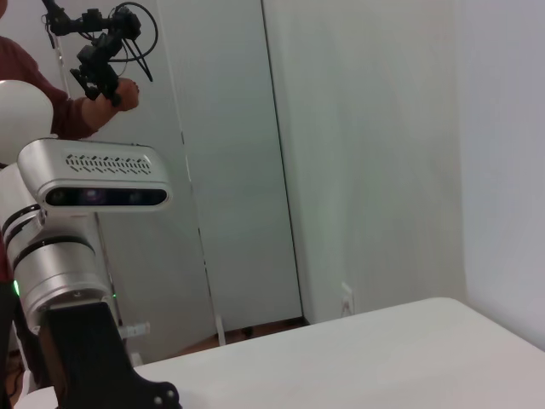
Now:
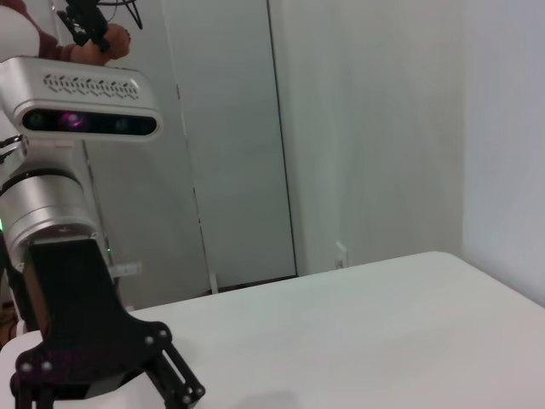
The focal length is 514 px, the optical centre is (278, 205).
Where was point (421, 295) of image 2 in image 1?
[427, 344]
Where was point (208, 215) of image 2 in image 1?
[213, 257]
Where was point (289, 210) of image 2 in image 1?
[294, 250]
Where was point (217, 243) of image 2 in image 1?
[222, 285]
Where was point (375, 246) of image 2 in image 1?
[381, 288]
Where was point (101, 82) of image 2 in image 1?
[117, 159]
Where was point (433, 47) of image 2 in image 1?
[429, 95]
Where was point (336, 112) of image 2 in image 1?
[338, 155]
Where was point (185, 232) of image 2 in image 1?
[190, 275]
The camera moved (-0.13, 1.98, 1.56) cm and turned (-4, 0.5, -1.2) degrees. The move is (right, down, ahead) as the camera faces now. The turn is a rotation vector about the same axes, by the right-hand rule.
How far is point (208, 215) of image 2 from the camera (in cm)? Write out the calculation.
In image 1: (213, 257)
Lens distortion: small
Corrected for the turn = (213, 257) rotated by (4, -0.5, 1.2) degrees = (208, 220)
Disparity in y = 220 - 215 = 5 px, too small to triangulate
Estimated depth ≈ 199.0 cm
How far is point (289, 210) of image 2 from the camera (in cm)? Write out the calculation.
In image 1: (294, 250)
Lens distortion: small
Corrected for the turn = (294, 250) rotated by (4, -0.5, 1.2) degrees = (289, 214)
Disparity in y = 214 - 210 = 4 px, too small to triangulate
Estimated depth ≈ 202.8 cm
